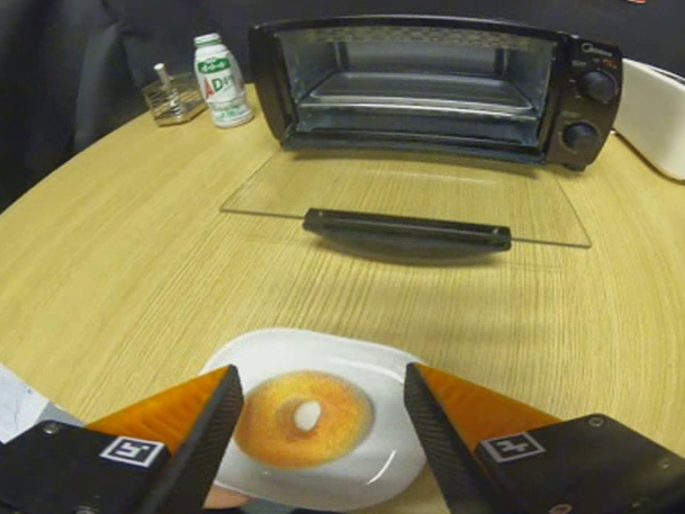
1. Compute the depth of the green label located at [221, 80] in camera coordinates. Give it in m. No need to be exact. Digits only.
0.46
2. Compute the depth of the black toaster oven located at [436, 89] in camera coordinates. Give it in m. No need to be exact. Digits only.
0.39
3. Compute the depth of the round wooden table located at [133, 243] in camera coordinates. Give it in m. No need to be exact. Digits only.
0.35
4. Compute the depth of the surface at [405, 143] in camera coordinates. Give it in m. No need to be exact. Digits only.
0.37
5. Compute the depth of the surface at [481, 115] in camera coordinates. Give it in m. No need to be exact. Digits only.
0.33
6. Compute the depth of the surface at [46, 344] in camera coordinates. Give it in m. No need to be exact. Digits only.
0.26
